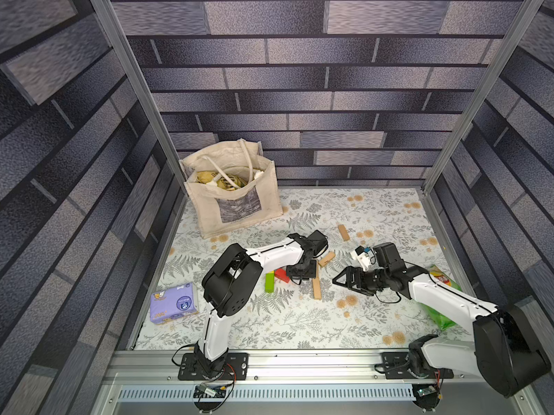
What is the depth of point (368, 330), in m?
0.823
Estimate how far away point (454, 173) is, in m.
1.071
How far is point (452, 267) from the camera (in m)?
0.993
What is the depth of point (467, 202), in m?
0.987
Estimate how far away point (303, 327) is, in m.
0.831
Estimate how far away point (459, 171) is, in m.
1.039
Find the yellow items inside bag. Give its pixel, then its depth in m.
(204, 177), 0.923 m
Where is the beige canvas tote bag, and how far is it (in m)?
(230, 185), 0.915 m
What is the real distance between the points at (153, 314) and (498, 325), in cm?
89.0
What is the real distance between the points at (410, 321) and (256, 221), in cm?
70.0
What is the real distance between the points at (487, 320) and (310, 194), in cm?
86.0
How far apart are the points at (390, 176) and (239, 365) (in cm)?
101.9
